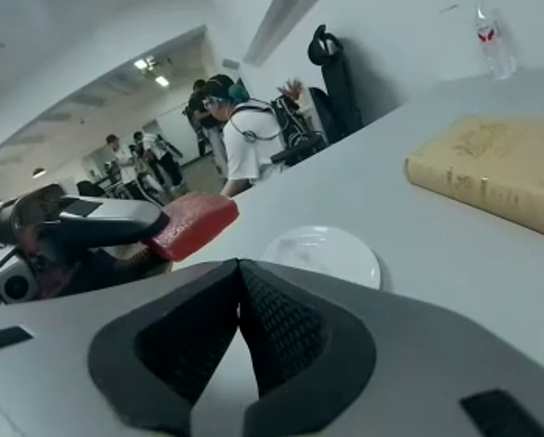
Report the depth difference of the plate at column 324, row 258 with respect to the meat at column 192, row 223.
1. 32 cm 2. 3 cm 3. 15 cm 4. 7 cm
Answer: 3. 15 cm
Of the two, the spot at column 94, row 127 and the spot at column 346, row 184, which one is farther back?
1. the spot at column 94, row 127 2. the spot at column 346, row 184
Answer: 1. the spot at column 94, row 127
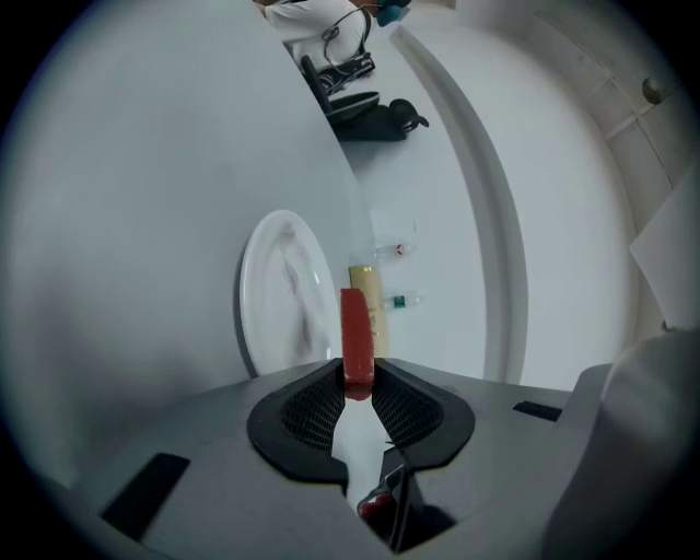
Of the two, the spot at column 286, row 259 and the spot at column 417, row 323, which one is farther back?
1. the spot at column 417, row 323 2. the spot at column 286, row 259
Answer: 1. the spot at column 417, row 323
